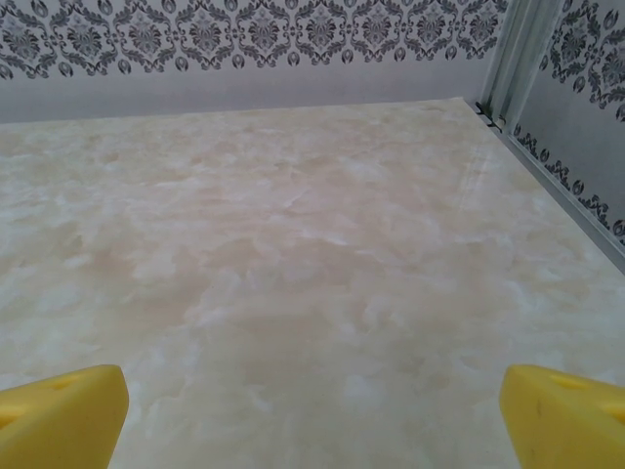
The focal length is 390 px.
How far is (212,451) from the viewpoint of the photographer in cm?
16.4

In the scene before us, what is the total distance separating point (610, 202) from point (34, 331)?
0.430 m

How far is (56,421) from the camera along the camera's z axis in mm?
69

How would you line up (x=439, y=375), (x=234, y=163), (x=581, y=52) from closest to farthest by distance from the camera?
(x=439, y=375), (x=234, y=163), (x=581, y=52)

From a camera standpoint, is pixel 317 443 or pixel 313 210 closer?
pixel 317 443

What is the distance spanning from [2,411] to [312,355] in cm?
14.3

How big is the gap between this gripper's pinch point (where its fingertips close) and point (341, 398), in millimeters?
99

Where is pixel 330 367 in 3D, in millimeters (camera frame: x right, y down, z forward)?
(9, 65, 193)

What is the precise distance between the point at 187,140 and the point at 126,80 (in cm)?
12.8

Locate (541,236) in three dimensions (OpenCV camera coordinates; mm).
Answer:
(158, -1, 263)

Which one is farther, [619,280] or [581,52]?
[581,52]

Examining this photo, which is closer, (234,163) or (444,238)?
(444,238)

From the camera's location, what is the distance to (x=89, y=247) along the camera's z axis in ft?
0.787

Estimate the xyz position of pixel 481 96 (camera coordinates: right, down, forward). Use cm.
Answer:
(18.6, -15.7, 41.9)

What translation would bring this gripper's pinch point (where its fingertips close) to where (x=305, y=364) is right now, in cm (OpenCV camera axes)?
(-0.5, 2.8, 10.1)

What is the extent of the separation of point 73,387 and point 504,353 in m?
0.196

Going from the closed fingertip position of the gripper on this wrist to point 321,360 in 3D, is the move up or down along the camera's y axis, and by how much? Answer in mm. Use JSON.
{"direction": "down", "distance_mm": 27}

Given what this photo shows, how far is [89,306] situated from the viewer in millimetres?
213

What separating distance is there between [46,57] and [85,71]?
0.035 meters

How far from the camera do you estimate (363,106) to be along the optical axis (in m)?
0.391

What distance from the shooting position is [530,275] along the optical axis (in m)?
0.238

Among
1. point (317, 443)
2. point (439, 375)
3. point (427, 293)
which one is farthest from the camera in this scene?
point (427, 293)

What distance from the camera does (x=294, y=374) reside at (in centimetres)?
19.0

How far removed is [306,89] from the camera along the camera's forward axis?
16.04 inches

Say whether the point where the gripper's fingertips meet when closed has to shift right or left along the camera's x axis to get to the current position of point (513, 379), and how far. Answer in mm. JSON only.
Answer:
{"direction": "right", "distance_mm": 46}

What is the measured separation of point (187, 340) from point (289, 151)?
18.3 centimetres

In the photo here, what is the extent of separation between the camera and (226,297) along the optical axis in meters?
0.219
